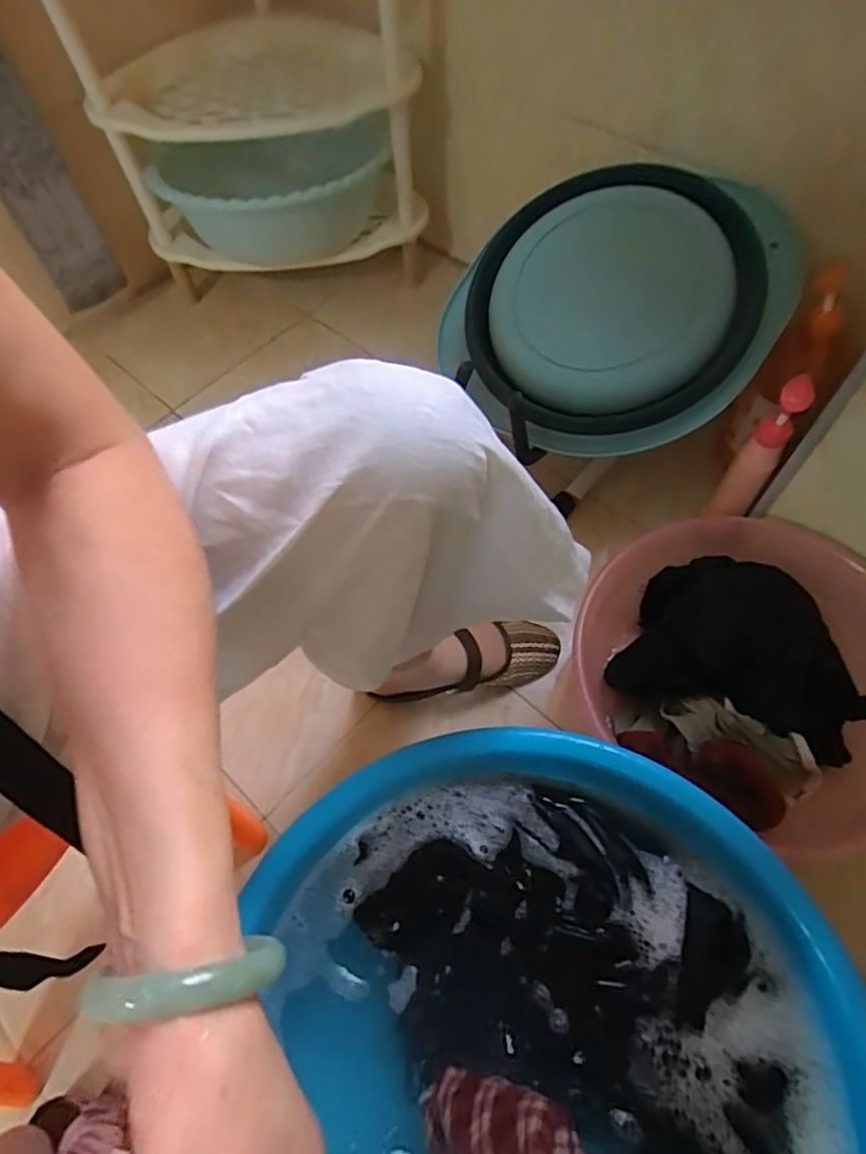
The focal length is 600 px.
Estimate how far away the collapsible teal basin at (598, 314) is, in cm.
71.6
